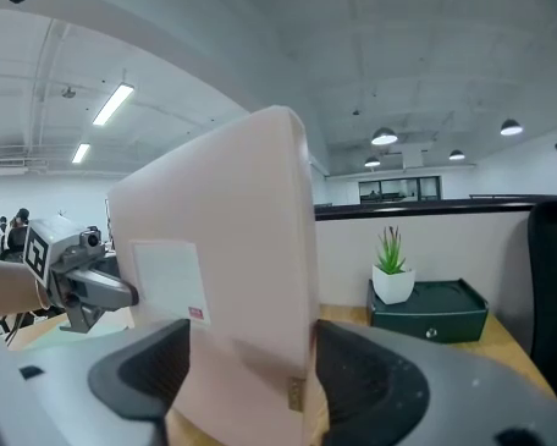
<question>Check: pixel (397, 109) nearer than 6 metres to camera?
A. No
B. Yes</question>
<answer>B</answer>
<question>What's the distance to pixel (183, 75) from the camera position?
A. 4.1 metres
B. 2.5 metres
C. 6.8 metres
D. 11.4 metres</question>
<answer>B</answer>
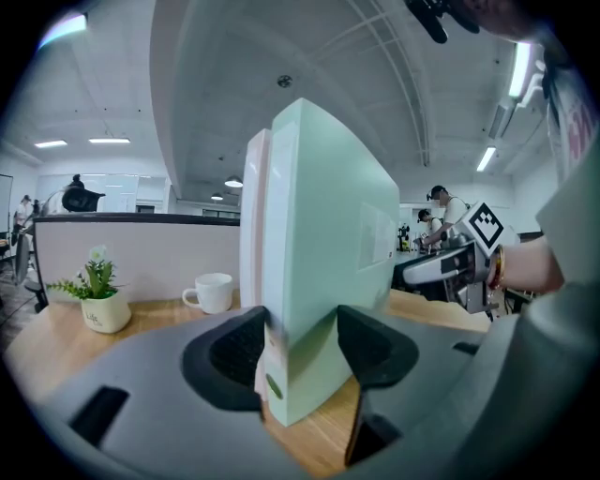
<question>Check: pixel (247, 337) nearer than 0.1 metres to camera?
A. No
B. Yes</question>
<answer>B</answer>
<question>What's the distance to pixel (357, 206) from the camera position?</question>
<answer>0.1 metres</answer>
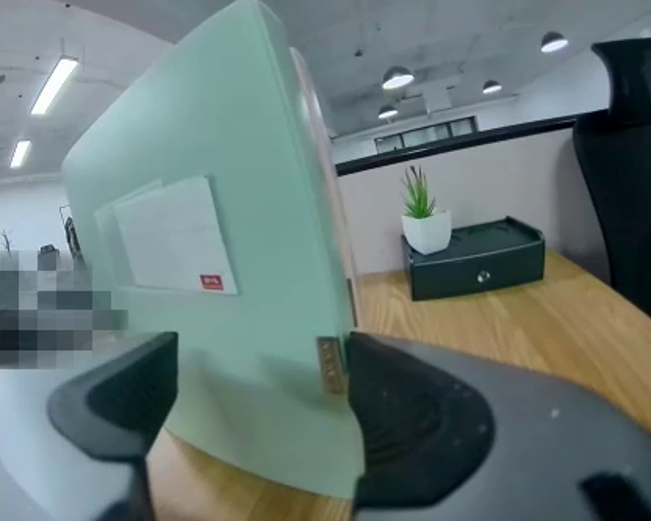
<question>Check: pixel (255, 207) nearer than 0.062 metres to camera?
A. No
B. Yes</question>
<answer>A</answer>
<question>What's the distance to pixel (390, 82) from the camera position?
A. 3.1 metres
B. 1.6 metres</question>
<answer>A</answer>
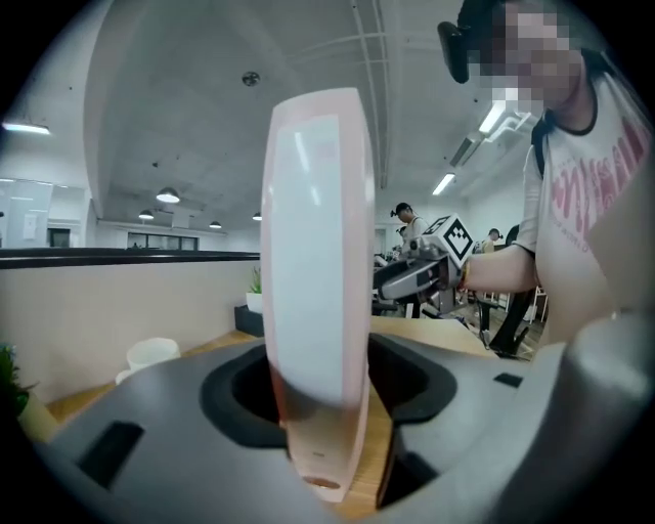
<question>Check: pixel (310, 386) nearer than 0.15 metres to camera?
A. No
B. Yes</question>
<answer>B</answer>
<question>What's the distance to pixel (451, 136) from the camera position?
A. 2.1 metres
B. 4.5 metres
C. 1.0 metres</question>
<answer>A</answer>
